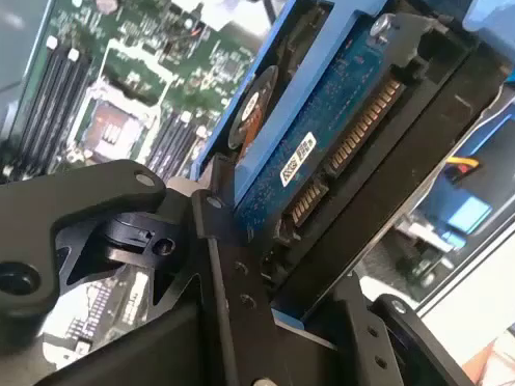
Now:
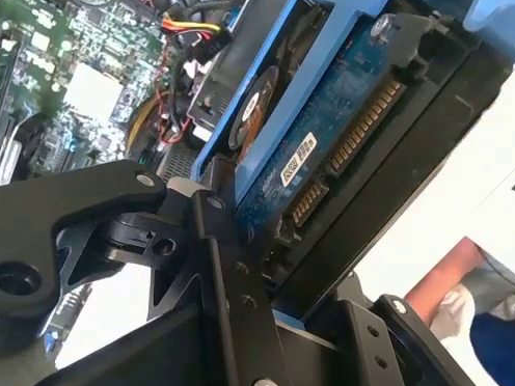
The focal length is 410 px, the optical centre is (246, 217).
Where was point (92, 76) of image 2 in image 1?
hidden
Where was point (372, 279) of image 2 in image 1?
[474, 319]
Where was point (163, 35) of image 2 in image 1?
hidden
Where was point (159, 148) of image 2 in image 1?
hidden
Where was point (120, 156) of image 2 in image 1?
hidden
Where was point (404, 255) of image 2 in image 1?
[506, 299]
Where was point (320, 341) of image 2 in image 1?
on the gripper
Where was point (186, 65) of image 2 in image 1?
hidden
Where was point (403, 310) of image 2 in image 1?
on the gripper
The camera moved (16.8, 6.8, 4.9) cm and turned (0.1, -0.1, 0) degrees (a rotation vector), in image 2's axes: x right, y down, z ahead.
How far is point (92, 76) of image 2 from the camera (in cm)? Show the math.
Same point in image 1: hidden, so can't triangulate
Depth: about 39.0 cm
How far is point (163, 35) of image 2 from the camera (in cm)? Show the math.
Same point in image 1: hidden, so can't triangulate
Depth: about 37.4 cm
